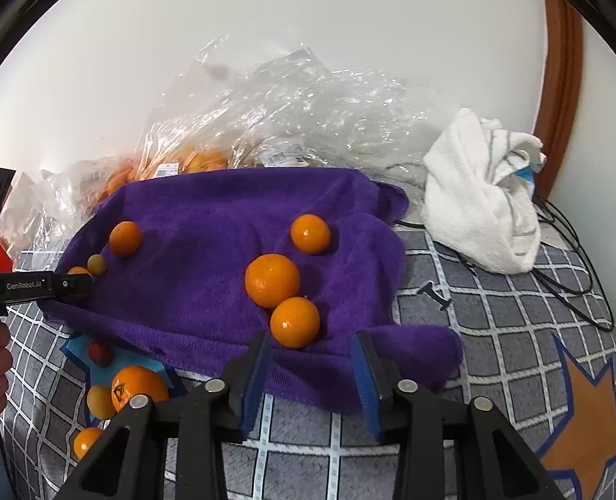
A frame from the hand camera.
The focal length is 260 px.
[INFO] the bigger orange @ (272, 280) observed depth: 0.172m
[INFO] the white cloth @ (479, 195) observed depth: 0.178m
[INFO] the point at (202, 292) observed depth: 0.200m
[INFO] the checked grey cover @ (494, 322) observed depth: 0.162m
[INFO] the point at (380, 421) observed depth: 0.060m
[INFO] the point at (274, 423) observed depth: 0.131m
